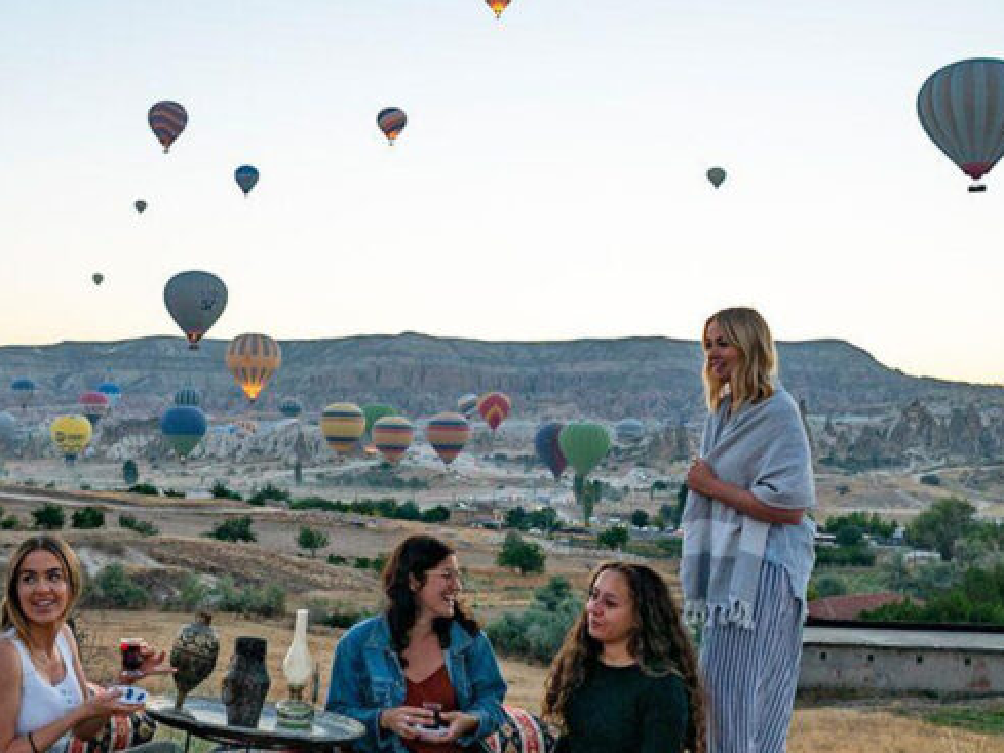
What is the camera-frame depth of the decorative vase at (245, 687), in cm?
530.9
